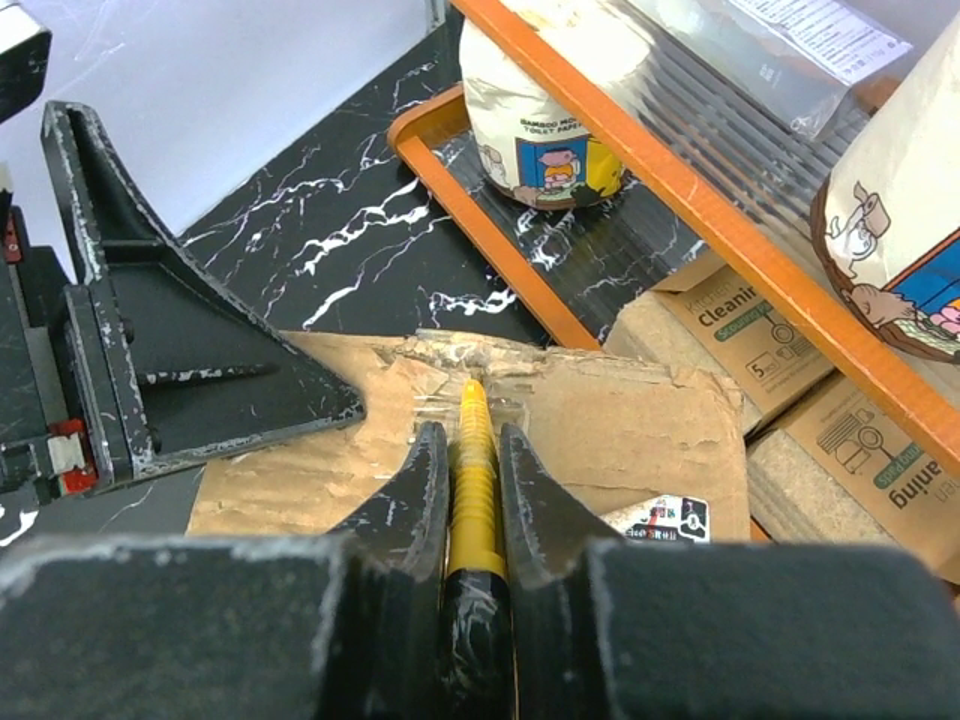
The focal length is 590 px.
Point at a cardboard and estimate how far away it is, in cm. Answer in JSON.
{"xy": [705, 318], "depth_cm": 34.5}
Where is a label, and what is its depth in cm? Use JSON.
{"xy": [837, 38], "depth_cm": 27.1}
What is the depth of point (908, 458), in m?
0.309
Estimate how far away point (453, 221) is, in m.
0.475
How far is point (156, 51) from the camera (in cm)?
42.4
